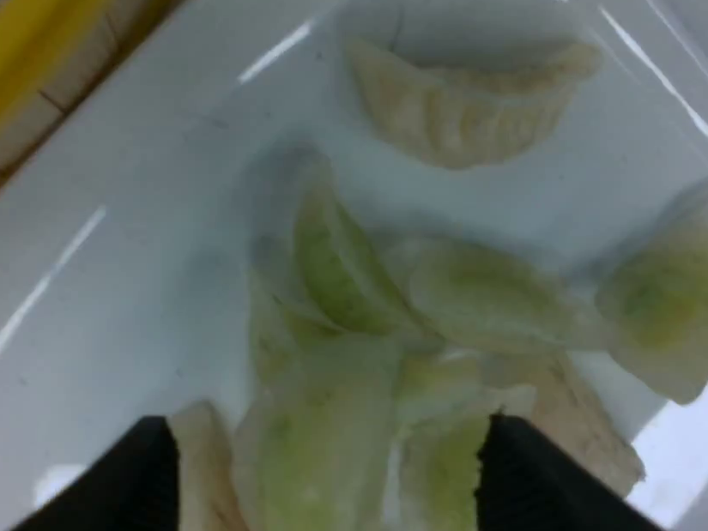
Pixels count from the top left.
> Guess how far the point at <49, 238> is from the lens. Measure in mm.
162 millimeters
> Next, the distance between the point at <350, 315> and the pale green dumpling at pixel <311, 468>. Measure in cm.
3.5 centimeters
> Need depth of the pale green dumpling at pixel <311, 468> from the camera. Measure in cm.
15.5 centimeters
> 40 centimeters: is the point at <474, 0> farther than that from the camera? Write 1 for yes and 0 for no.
0
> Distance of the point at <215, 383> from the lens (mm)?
178 millimeters
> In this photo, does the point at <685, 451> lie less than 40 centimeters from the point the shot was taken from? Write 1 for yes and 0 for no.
1
